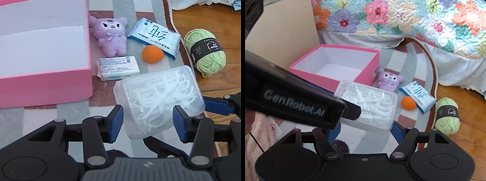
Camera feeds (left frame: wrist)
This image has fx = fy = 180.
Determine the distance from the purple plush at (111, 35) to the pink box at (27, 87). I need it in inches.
8.2 inches or so.
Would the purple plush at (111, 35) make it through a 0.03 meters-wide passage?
nope
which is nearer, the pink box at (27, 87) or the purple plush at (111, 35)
That's the pink box.
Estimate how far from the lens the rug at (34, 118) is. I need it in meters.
The camera is 0.270 meters from the rug at (34, 118).
